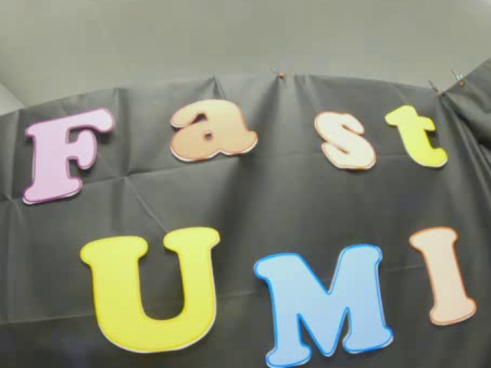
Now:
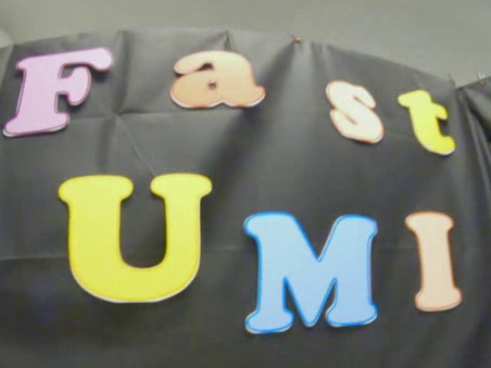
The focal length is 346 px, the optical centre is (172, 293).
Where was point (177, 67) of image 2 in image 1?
[173, 122]
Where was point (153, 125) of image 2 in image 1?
[159, 182]
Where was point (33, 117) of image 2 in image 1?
[48, 184]
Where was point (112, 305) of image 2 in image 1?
[140, 356]
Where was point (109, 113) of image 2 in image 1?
[117, 174]
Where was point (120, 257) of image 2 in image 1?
[142, 312]
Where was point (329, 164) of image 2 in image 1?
[327, 197]
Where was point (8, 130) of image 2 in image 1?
[27, 198]
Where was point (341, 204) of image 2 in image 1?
[344, 235]
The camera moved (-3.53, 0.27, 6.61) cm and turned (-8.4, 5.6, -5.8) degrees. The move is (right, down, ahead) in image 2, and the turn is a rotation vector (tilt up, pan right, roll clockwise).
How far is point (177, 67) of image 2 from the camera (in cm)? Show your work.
In image 1: (173, 122)
Lens distortion: too large to triangulate
Depth ≈ 81.9 cm
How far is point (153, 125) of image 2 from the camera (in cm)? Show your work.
In image 1: (159, 182)
Lens distortion: too large to triangulate
Depth ≈ 82.5 cm
